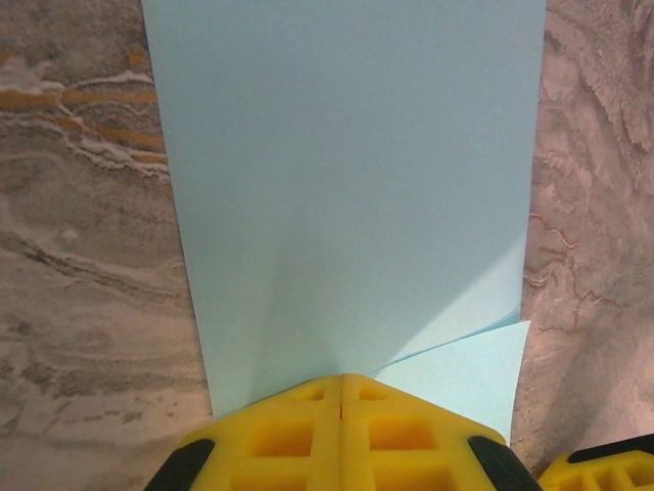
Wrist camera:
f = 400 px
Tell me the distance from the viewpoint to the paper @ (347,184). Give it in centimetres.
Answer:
approximately 8.9 centimetres
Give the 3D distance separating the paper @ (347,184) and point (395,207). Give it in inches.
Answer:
approximately 0.6 inches
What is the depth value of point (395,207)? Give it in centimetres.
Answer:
approximately 9.8 centimetres
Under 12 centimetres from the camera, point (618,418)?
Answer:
no
